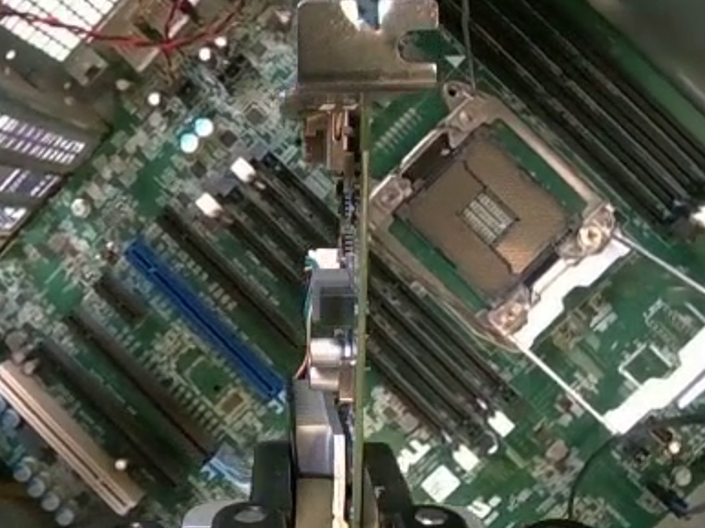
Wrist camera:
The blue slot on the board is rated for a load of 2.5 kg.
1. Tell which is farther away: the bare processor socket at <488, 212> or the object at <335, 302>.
The bare processor socket
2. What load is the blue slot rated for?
2.5 kg
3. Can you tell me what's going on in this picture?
A gripper holds a circuit card with a metal bracket, seen edge-on, above a green computer motherboard.
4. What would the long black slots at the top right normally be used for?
Holding memory modules
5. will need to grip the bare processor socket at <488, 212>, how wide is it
3.3 inches
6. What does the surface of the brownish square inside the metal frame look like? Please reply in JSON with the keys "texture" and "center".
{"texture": "fine, dense grid of tiny contacts", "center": "small rectangular patch of lighter components"}
